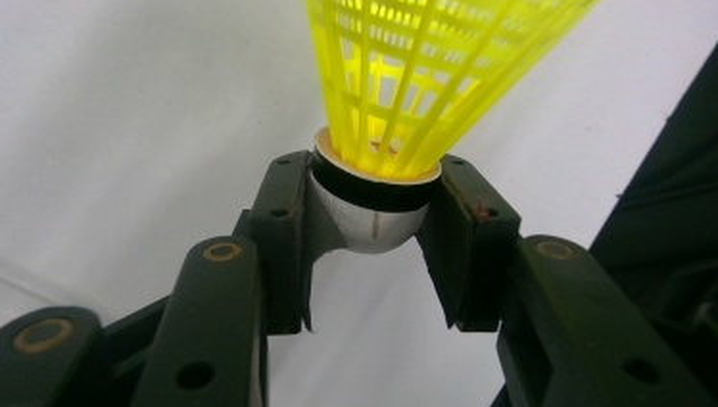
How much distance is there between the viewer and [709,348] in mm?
64

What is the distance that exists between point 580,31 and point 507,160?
0.085 m

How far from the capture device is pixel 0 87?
11.0 centimetres

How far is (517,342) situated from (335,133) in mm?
58

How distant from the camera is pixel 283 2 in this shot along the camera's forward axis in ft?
0.481

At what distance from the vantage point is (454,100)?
0.084m

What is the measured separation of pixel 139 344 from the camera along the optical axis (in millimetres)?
66

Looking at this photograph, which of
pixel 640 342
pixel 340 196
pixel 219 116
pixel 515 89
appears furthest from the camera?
pixel 515 89

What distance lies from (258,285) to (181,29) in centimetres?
10.1

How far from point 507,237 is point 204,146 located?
0.309ft

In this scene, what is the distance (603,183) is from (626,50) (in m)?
0.075

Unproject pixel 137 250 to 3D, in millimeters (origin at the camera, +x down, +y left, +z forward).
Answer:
(14, 64, 118)

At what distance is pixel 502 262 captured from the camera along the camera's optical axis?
3.30 inches

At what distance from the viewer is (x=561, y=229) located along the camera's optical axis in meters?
0.189

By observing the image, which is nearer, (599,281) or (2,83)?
(599,281)

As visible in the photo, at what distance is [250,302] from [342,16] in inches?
2.12

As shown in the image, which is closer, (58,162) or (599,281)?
(599,281)

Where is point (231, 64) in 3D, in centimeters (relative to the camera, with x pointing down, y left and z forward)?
(-4.6, 4.2, 13.7)

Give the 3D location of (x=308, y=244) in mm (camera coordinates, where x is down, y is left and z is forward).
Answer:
(10, 13, 103)

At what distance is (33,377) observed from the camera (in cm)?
4.8

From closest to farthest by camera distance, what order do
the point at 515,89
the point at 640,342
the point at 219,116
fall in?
the point at 640,342
the point at 219,116
the point at 515,89

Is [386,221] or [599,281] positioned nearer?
[599,281]

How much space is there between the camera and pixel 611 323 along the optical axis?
61 millimetres
